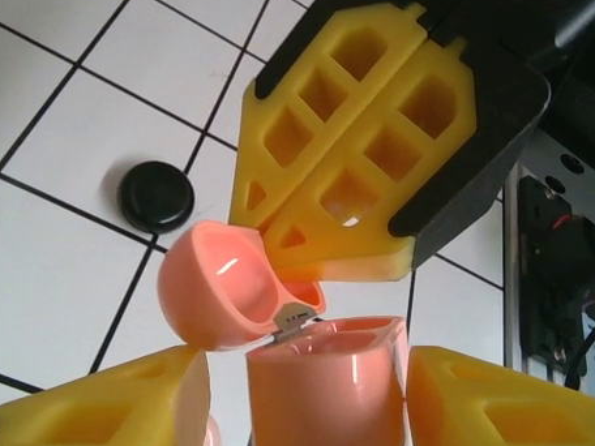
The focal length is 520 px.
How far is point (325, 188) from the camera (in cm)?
10.8
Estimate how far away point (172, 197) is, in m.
0.331
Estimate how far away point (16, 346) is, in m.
0.268
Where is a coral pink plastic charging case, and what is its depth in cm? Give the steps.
Position in the image: (223, 299)
Opposite edges: (209, 222), (258, 338)
Apparent size = √((258 - 209)² + (338 - 222)²) = 126 px
True size ≈ 2.1 cm
Depth = focal length × true size / apparent size = 520 × 2.1 / 126 = 8.7 cm
